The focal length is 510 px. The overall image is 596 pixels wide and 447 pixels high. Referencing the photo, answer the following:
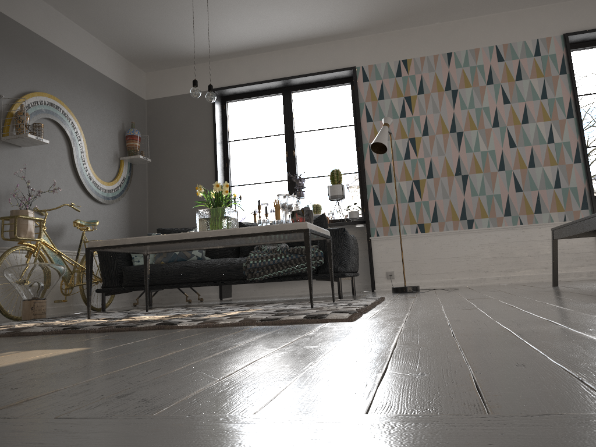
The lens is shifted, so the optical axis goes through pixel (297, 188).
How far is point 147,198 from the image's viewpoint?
6.53 metres

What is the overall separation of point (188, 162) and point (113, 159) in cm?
94

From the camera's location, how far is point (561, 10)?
5659 millimetres

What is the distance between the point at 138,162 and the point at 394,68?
323 centimetres

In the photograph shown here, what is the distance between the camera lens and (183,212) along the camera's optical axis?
638 cm

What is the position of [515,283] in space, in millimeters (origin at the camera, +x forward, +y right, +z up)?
(5257, 2219, -974)

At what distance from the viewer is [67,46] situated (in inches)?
208

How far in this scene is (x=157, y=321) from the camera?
8.33 feet

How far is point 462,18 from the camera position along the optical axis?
19.3 feet

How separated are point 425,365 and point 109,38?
5.74 meters

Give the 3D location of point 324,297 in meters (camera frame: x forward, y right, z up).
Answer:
(4.79, 0.25, -1.02)

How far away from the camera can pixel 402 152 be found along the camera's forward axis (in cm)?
584

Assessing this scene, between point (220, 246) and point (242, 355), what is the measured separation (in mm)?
2457

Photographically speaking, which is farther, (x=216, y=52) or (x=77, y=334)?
(x=216, y=52)

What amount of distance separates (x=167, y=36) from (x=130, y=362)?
5147 millimetres

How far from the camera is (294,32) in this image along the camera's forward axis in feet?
19.6

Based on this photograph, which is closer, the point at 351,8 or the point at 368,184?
the point at 351,8

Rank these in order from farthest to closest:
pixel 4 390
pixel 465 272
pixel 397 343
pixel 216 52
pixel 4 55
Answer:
pixel 216 52, pixel 465 272, pixel 4 55, pixel 397 343, pixel 4 390

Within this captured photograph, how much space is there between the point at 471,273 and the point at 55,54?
4.80 meters

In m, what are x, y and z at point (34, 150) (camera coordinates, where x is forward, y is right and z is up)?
(4.68, -2.39, 0.34)

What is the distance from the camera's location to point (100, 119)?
573 cm

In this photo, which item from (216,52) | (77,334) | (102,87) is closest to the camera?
(77,334)
